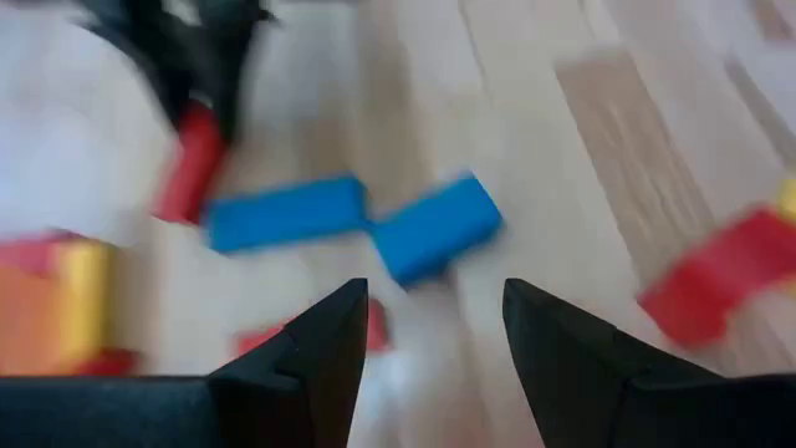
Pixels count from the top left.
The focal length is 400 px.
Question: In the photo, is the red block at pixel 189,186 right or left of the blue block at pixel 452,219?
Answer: Left.

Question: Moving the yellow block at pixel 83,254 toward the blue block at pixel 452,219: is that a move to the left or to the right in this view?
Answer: Right.

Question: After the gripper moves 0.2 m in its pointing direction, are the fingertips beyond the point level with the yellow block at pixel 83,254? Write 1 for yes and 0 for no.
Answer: 1

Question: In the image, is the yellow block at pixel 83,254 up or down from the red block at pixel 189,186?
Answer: Down.

